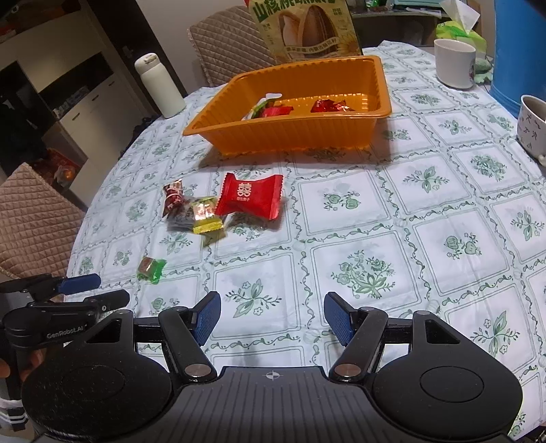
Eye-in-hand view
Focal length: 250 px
- green-wrapped candy (x, y): (152, 269)
- pixel of the yellow candy: (206, 219)
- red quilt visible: No
